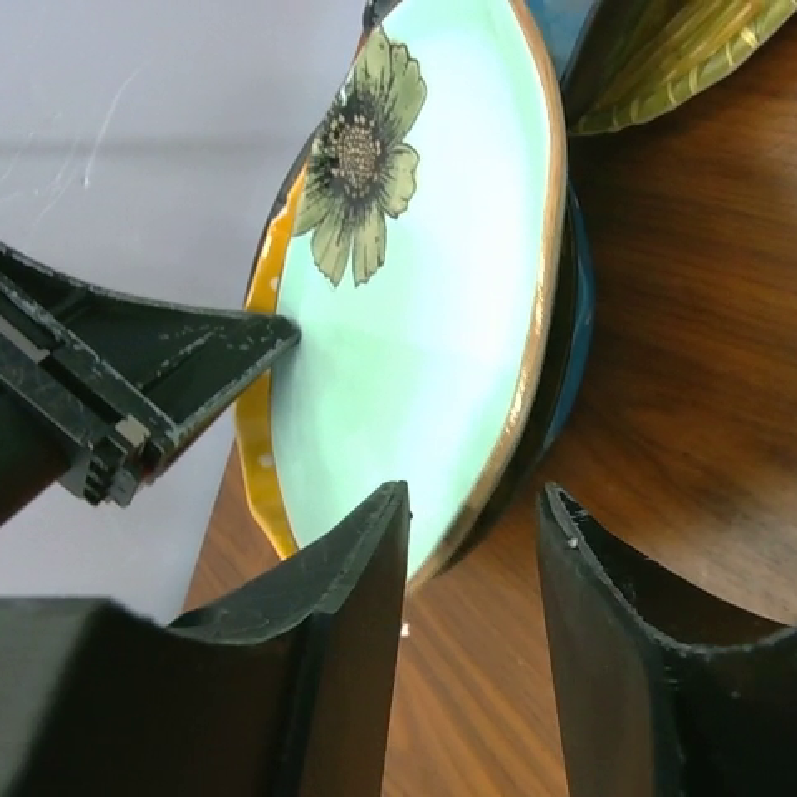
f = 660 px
From the end effector fingertips to the plate located at (409, 256) it is 103 mm.
